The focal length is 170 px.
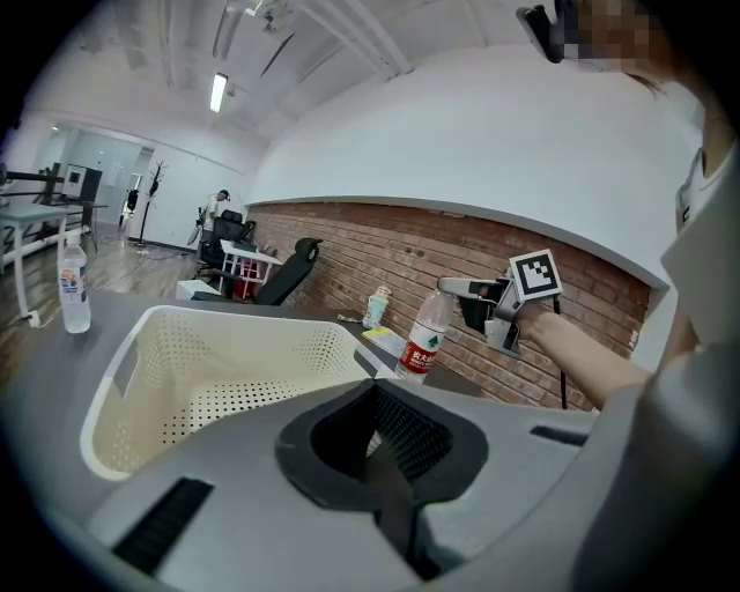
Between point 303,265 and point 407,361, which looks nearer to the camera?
point 407,361

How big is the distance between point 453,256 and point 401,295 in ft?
1.064

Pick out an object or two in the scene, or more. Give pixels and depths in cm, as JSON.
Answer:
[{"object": "bottle", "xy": [424, 339], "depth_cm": 31.3}]

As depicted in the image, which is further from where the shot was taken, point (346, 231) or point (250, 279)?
point (250, 279)

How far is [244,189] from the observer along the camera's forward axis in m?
3.250

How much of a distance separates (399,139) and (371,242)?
671 millimetres

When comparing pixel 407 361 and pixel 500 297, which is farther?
pixel 407 361

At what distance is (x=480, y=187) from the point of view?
582 millimetres

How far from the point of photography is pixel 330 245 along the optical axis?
130.5cm

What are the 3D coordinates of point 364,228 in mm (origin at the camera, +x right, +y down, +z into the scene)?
(-45, -433, 1110)

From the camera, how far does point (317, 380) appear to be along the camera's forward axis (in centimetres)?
37.8

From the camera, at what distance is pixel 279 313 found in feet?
2.086

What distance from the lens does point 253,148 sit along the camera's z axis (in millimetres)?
2960

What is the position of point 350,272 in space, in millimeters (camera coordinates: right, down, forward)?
(-137, -144, 1142)

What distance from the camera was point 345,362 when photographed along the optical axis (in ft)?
1.189

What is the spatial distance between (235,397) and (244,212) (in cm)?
480.6

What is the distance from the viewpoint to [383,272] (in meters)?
0.990

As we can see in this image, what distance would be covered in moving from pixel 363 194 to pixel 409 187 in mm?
304
